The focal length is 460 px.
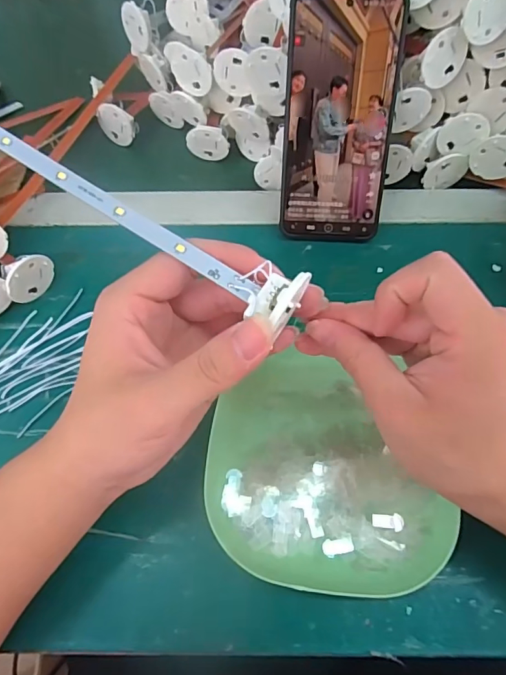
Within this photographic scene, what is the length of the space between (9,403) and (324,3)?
0.338m

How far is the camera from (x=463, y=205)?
1.263 feet

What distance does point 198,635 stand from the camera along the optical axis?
0.838 feet

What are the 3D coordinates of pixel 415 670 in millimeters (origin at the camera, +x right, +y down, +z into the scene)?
(147, 301, 417)

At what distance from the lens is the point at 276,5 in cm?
31.8

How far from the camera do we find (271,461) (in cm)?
29.0

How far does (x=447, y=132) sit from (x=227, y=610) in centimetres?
37.6

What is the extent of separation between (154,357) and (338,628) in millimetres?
185

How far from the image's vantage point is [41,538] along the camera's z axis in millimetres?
208

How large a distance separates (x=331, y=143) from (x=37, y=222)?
248 mm

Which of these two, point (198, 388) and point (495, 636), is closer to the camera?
point (198, 388)

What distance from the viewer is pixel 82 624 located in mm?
254

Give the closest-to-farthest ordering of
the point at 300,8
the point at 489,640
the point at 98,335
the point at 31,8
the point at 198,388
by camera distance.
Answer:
the point at 198,388, the point at 98,335, the point at 489,640, the point at 300,8, the point at 31,8

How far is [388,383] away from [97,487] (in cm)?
13.8

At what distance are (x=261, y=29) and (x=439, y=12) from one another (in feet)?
0.457

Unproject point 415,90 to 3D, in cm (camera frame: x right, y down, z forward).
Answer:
(11.9, -18.1, 34.0)

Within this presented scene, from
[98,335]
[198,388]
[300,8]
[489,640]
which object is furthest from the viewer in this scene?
[300,8]

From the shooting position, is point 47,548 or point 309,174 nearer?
point 47,548

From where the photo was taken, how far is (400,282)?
0.198 m

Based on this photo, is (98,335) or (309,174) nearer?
(98,335)

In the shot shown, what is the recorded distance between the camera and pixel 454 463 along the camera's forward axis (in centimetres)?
20.2

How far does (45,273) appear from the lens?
34.9cm

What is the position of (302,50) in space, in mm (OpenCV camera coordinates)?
(33, -195, 315)
